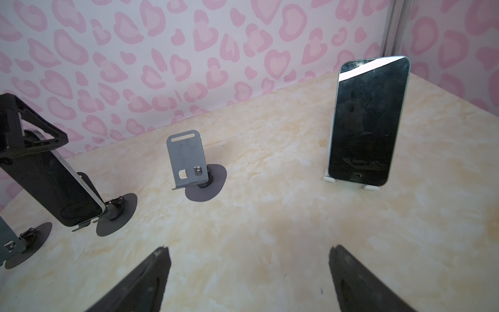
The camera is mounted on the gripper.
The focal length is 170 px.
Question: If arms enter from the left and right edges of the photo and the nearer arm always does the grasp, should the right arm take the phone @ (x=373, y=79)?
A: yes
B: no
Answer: A: yes

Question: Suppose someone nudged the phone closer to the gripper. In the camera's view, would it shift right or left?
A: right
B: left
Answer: B: left

